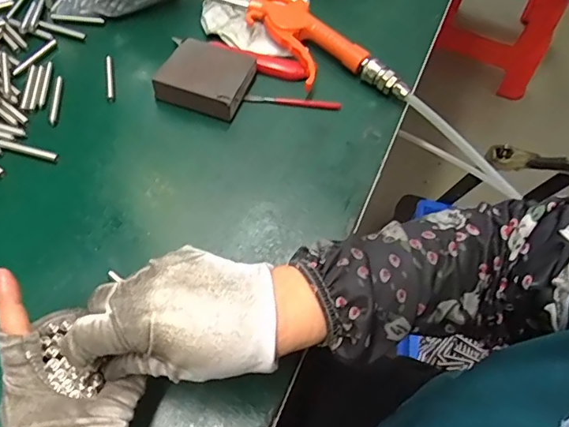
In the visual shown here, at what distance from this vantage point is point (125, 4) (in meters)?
0.515

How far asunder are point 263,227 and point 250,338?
160 millimetres

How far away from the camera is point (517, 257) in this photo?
0.308 m

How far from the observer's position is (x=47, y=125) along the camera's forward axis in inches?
17.37

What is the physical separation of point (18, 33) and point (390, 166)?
45.16 inches

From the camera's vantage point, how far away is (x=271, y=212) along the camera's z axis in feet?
1.362

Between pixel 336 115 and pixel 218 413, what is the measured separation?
0.298m

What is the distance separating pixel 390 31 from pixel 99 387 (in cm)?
53.0

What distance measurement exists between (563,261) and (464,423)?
10.4cm

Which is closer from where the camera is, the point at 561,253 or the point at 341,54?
the point at 561,253

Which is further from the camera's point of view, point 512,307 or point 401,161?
point 401,161

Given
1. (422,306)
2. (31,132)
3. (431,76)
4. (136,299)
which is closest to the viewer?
(136,299)

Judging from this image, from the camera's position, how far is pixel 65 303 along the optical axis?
353mm

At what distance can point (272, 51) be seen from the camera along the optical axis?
0.517 metres

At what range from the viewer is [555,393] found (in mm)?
229

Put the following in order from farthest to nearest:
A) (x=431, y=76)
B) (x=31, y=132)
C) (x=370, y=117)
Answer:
(x=431, y=76)
(x=370, y=117)
(x=31, y=132)

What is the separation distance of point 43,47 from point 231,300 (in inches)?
15.17

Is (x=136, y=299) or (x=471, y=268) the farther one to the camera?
(x=471, y=268)

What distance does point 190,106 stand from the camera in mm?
459

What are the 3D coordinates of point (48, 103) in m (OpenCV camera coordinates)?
(-0.230, -0.107, 0.454)

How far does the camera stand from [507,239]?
314 millimetres

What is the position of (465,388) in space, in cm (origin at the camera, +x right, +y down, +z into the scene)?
(10.1, 9.9, 28.4)

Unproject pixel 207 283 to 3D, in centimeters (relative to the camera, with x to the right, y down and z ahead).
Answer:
(-4.4, 3.9, 26.9)
